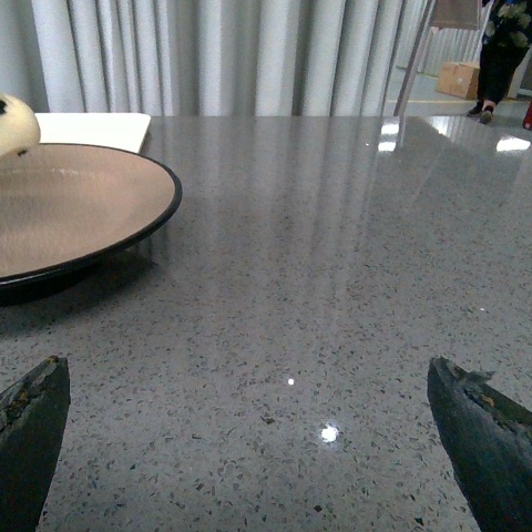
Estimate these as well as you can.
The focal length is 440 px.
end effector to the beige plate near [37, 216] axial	22.5 cm
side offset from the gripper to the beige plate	13.1 cm left
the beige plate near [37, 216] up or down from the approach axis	down
